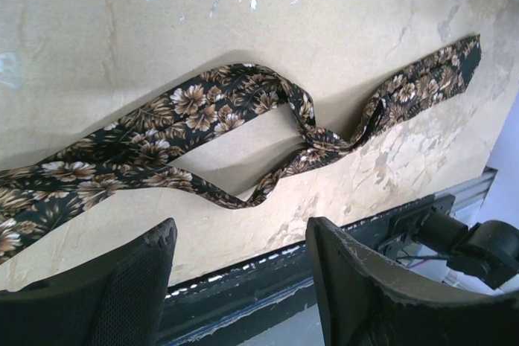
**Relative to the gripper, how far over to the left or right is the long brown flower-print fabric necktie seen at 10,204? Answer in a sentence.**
It comes to 13.5 cm left.

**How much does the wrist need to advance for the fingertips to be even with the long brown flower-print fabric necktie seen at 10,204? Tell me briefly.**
2.4 cm more.

